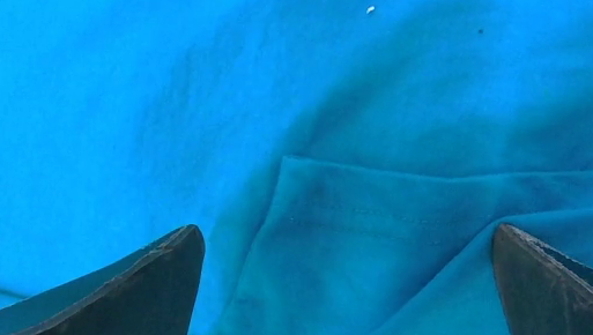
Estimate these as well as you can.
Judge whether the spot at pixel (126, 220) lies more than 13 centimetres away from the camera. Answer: yes
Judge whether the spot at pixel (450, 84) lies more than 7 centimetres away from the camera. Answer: yes
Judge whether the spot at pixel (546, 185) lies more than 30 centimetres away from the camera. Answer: no
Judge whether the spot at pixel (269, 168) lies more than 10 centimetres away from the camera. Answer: yes
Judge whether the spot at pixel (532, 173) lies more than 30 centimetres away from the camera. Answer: no
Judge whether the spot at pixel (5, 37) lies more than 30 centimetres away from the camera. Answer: no
